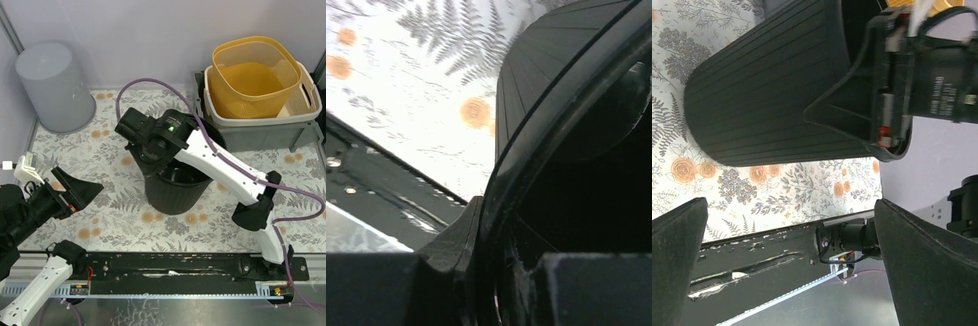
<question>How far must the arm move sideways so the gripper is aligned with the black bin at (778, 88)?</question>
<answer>left 17 mm</answer>
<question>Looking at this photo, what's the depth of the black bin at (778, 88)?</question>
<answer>roughly 308 mm</answer>
